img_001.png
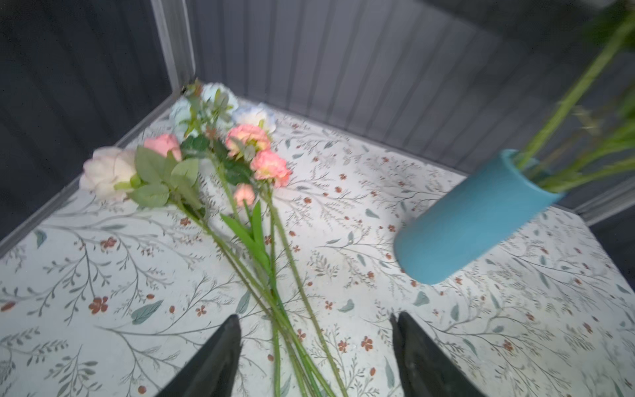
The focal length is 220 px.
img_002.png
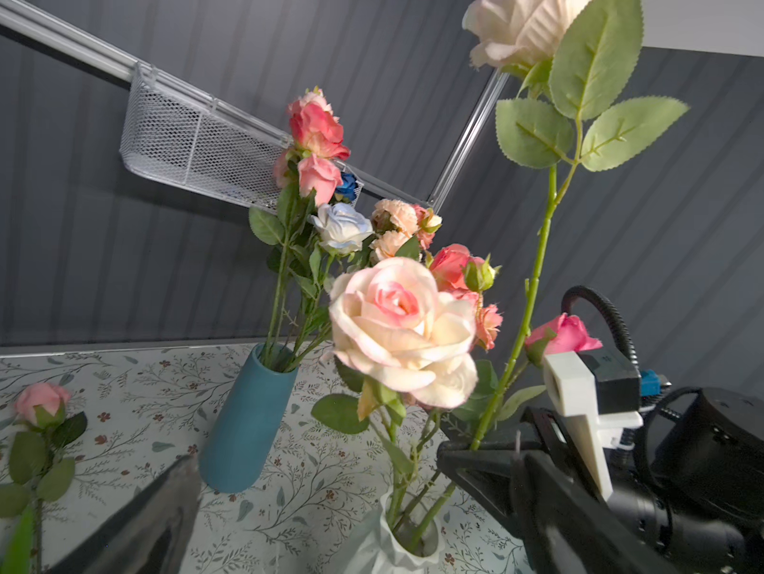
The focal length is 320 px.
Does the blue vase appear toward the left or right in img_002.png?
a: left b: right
a
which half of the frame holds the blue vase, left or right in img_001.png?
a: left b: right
b
